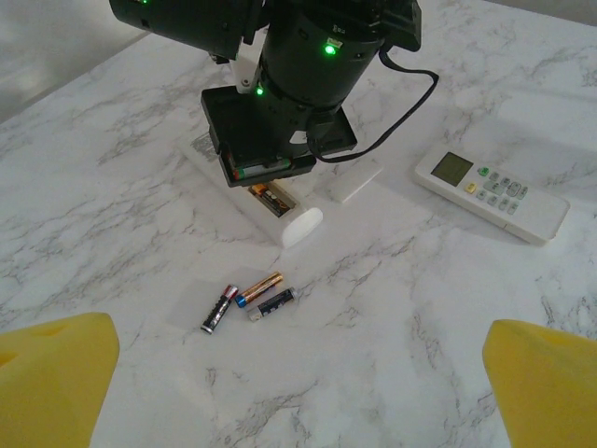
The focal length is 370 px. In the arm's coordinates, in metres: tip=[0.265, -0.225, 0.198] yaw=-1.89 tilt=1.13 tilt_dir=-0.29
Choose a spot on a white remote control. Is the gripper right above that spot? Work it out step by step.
White remote control: pixel (529, 212)
Spot straight below the gripper: (317, 425)
Gap right in the image: about 0.187 m
Gap up in the image: about 0.162 m
Image right, in the arm's axes = (cos(yaw), sin(yaw)) = (cos(-1.89), sin(-1.89)) = (-0.314, -0.949)
Image up, in the arm's axes = (-sin(yaw), cos(yaw)) = (0.949, -0.314)
Move = gap right * image right + gap up * image up = 0.187 * (-0.314, -0.949) + 0.162 * (0.949, -0.314) = (0.095, -0.228) m
Goal = tip + move = (0.265, -0.225) + (0.095, -0.228) = (0.360, -0.453) m
Distance to move = sqrt(0.095^2 + (-0.228)^2) = 0.247 m
Lined up (within 0.02 m)? 0.247 >= 0.02, so no
